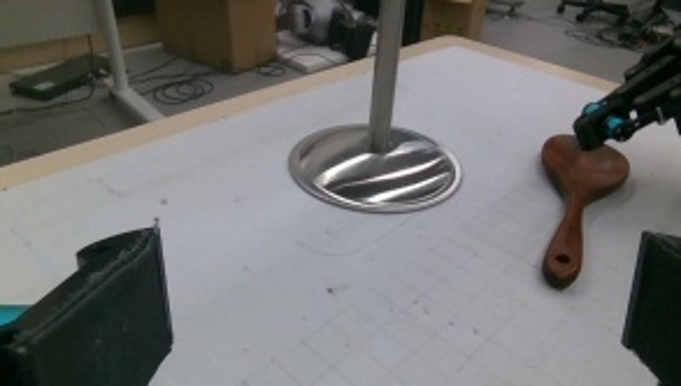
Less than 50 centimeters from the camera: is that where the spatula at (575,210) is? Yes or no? Yes
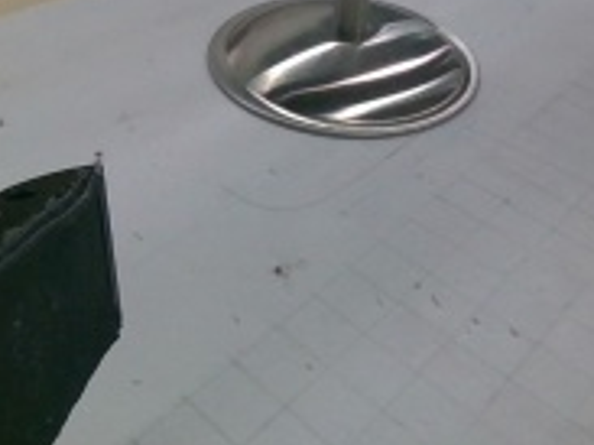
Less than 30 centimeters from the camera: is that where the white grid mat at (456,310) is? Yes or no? Yes
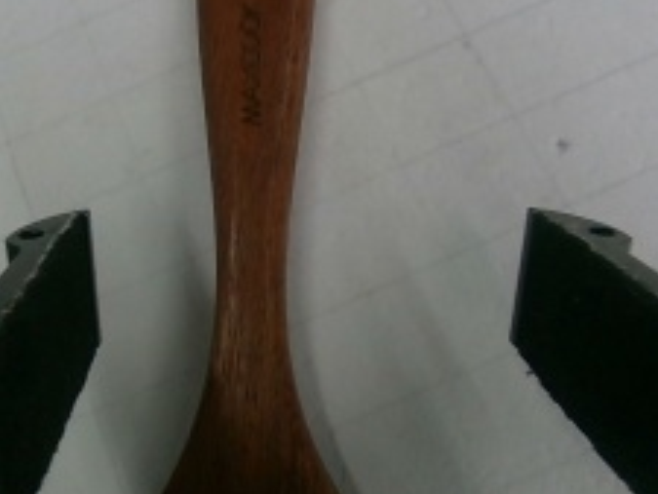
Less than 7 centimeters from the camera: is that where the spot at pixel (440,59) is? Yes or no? No
